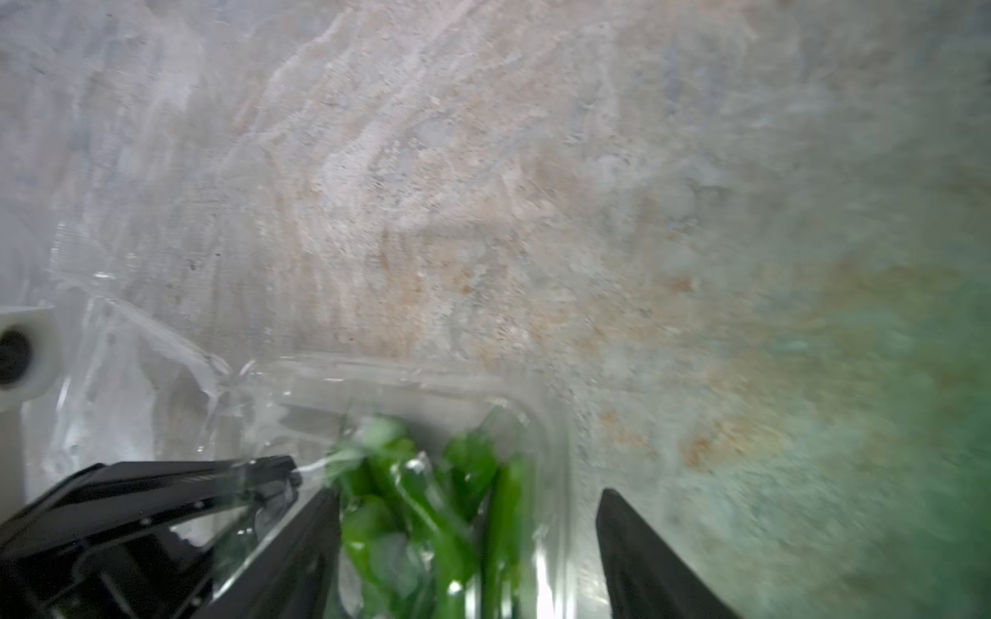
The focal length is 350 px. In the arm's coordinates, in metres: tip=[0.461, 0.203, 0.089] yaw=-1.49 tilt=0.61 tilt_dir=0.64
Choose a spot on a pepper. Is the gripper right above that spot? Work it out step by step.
Pepper: at (511, 583)
Spot straight below the gripper: (533, 432)
Error right in the image ≈ -0.001 m
Error up in the image ≈ -0.043 m
Image right, in the arm's axes = (cos(yaw), sin(yaw)) = (cos(-1.49), sin(-1.49)) = (0.081, -0.997)
Image up, in the arm's axes = (-sin(yaw), cos(yaw)) = (0.997, 0.081)
Move = error right * image right + error up * image up = -0.001 * (0.081, -0.997) + (-0.043) * (0.997, 0.081) = (-0.043, -0.002) m
New position = tip + move = (0.461, 0.203) + (-0.043, -0.002) = (0.418, 0.201) m
Length of the move = sqrt((-0.043)^2 + (-0.002)^2) = 0.043 m
Lined up (within 0.02 m)? 0.043 >= 0.02, so no
